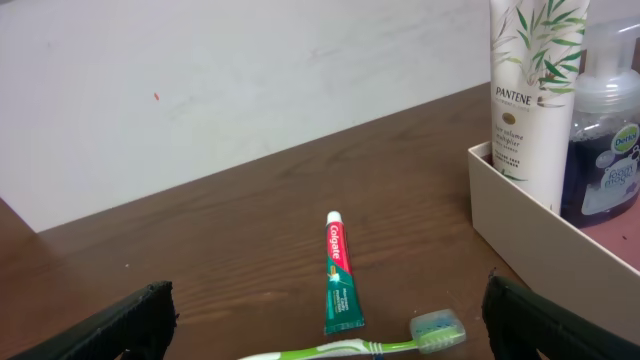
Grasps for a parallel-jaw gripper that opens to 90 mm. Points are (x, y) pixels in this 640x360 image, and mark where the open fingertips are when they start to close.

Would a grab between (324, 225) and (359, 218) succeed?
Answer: No

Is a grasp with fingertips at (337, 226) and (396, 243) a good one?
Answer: No

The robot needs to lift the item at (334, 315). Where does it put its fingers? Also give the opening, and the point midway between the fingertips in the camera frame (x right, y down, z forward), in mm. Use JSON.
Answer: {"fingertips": [[321, 270], [361, 263]], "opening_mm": 42, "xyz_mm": [18, 87, 328]}

